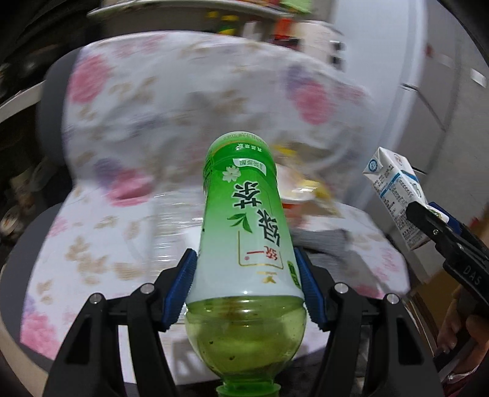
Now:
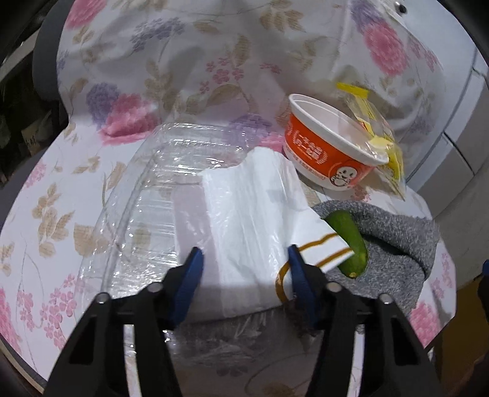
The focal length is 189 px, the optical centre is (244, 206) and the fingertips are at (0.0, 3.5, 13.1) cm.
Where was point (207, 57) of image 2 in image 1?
[185, 142]
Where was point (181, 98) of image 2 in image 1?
[168, 171]
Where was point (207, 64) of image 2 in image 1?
[185, 147]
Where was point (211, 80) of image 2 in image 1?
[188, 158]
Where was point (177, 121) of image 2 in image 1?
[166, 189]
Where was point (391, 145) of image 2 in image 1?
[315, 184]
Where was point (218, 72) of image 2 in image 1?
[192, 152]
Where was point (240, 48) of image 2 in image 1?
[206, 133]
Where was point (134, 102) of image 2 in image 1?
[134, 174]
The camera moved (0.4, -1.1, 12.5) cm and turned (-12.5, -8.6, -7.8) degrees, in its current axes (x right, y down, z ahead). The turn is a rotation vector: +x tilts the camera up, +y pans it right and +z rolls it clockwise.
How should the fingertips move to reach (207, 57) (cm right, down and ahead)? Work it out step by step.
In image 1: (185, 142)
Lens distortion: too large to triangulate
Estimated depth: about 17.9 cm
Right of the camera: about -4.5 cm
Down from the camera: about -18.6 cm
From the fingertips = (right, down, depth) - fingertips = (-4.5, -18.6, 17.9) - (0.0, 3.5, 13.1) = (-4.5, -22.1, 4.8) cm
Would closing now pinch that exact spot? no
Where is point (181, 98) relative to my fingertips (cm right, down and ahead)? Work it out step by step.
In image 1: (168, 171)
Lens distortion: too large to triangulate
Estimated depth: about 21.9 cm
Right of the camera: about -8.6 cm
Down from the camera: about -14.9 cm
From the fingertips = (right, down, depth) - fingertips = (-8.6, -14.9, 21.9) - (0.0, 3.5, 13.1) = (-8.6, -18.4, 8.8) cm
Would closing now pinch that exact spot? no
